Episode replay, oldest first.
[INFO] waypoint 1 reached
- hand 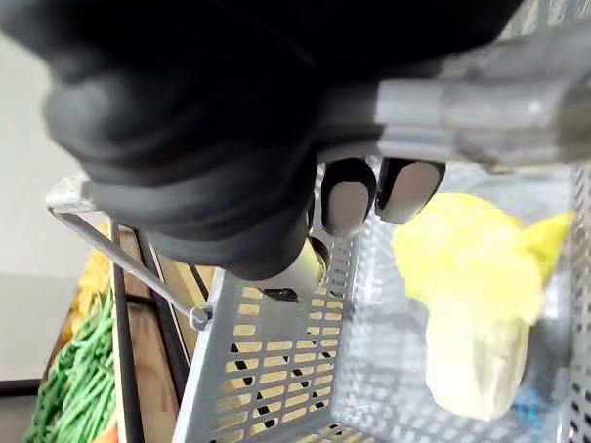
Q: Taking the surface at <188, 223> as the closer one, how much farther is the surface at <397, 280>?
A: It's 0.262 metres farther away.
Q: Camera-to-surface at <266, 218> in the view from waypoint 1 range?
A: That's 0.067 metres.
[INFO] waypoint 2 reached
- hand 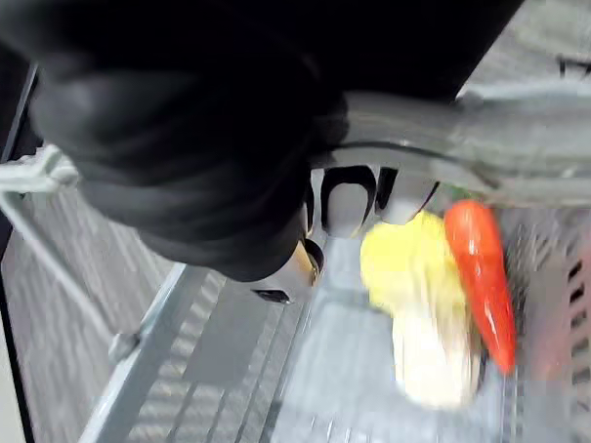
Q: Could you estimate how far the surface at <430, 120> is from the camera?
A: About 0.063 metres from the camera.
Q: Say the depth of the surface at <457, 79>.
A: About 0.062 metres from the camera.
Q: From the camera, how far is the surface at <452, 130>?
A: 0.063 metres or so.
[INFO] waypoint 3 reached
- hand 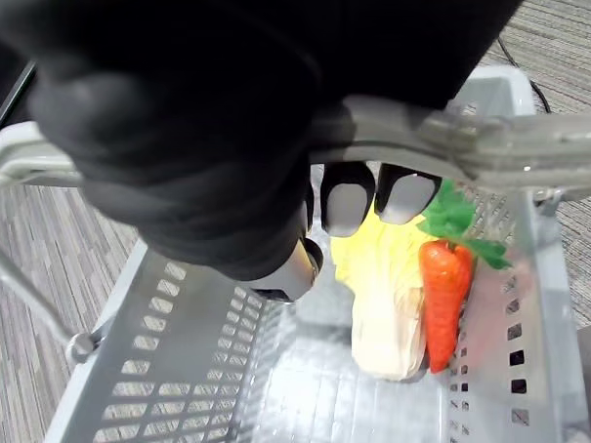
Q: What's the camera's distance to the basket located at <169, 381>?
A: I'd say 0.219 metres.
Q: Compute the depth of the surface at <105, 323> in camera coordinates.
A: Looks like 0.178 metres.
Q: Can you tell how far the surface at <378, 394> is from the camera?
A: I'd estimate 0.271 metres.
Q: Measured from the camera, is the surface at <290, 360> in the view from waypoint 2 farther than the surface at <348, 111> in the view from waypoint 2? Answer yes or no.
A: yes
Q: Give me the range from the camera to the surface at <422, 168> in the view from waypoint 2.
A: 0.069 metres.
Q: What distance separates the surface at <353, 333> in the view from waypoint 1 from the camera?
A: Depth: 0.328 metres.
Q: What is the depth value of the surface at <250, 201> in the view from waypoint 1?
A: The camera is 0.060 metres from the surface at <250, 201> in the view from waypoint 1.
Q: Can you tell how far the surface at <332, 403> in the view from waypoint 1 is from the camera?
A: 0.309 metres from the camera.
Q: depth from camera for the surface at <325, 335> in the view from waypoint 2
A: Somewhere near 0.303 metres.
